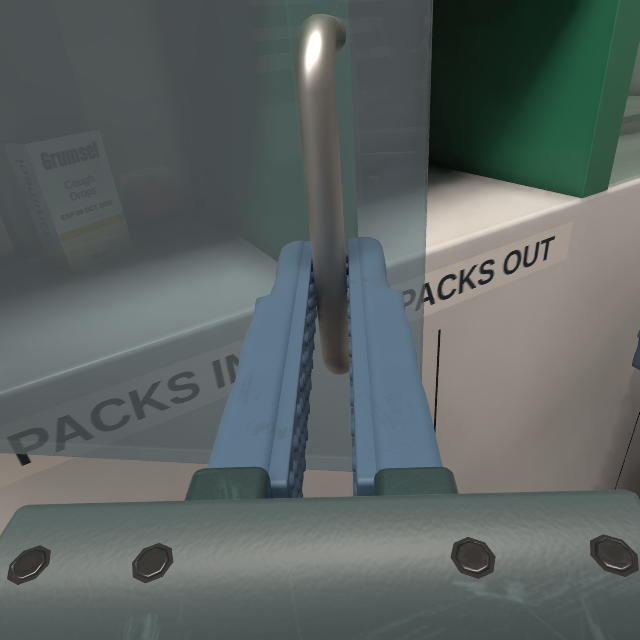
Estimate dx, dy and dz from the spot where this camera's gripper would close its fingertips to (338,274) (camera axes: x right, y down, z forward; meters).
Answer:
(0.001, 0.007, -0.024)

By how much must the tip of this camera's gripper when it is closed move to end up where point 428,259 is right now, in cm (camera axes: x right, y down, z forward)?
(10.5, -4.1, 32.1)

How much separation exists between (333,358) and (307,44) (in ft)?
0.291

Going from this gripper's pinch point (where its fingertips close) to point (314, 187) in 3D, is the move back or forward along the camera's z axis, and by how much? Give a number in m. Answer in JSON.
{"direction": "back", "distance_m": 0.037}

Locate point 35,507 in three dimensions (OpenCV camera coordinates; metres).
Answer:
(-0.038, 0.025, 0.065)

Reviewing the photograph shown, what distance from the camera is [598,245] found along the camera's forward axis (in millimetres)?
639

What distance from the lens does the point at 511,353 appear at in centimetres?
63.5

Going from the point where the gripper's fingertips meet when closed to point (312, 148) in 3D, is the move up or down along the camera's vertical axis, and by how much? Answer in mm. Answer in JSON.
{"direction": "up", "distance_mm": 24}

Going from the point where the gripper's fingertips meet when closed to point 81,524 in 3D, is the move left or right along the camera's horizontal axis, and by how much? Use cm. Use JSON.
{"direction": "left", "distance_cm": 3.5}

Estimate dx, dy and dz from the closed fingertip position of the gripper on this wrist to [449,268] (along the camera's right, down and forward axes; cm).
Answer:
(13.1, -3.4, 34.2)

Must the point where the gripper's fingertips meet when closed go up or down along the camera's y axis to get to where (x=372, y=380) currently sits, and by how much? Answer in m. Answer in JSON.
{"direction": "down", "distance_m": 0.032}

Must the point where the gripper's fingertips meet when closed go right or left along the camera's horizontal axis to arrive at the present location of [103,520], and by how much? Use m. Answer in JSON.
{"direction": "left", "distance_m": 0.032}

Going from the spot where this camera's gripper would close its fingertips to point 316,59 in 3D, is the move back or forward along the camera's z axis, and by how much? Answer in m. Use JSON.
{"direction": "back", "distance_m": 0.051}

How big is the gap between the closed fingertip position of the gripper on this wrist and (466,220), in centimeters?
42.3

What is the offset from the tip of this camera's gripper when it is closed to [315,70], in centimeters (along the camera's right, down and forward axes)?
(-0.5, -4.0, -5.1)

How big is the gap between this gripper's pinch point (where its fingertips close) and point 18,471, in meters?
0.324

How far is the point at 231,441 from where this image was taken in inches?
3.40

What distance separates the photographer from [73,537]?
0.061 m
